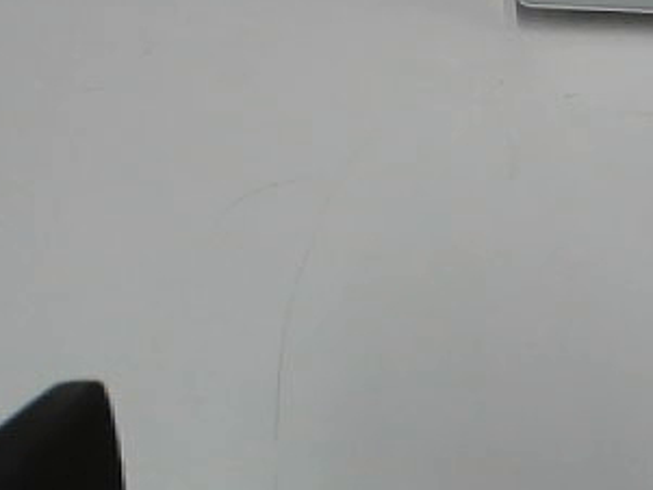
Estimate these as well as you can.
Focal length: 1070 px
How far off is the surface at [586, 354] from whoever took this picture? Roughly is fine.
Its depth is about 41 cm.
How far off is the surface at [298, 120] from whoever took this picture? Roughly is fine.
Its depth is about 50 cm.
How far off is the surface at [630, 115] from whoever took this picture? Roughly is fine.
Its depth is about 48 cm.
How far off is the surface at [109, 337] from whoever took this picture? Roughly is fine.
Its depth is about 43 cm.
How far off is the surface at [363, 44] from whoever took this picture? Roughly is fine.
Its depth is about 53 cm.
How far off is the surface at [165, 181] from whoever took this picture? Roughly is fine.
Its depth is about 48 cm.
